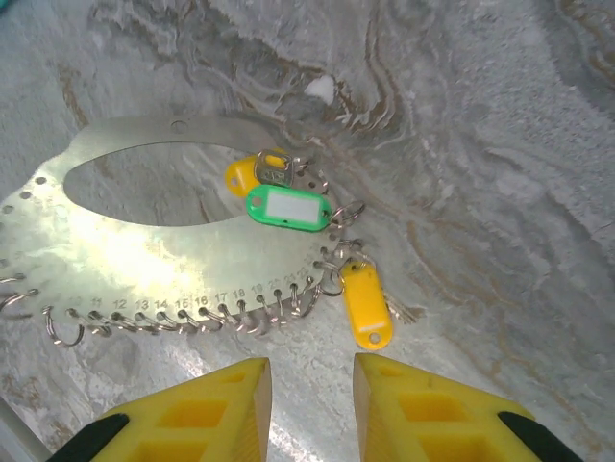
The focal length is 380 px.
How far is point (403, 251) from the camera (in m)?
0.211
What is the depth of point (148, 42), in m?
0.290
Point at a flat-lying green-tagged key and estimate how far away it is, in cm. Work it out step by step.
Position in the image: (276, 206)
Edges: (246, 200), (330, 215)
Span in the image = sqrt((330 - 246)^2 + (215 - 200)^2) = 85 px
Real span: about 4.9 cm
Depth = focal length * real span / span in the image = 380 * 4.9 / 85 = 21.9 cm
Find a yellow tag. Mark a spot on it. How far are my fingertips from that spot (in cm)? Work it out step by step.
Where the fingertips would meet: pixel (313, 373), depth: about 9.3 cm
Yellow tag: pixel (363, 297), depth: about 20.3 cm
Forward = object depth - fingertip depth = 20.3 - 9.3 = 11.0 cm
Right of the fingertips: about 2.9 cm
Down from the fingertips: about 0.1 cm
Distance = sqrt(forward^2 + right^2 + down^2) = sqrt(11.0^2 + 2.9^2 + 0.1^2) = 11.4 cm
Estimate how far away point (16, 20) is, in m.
0.333
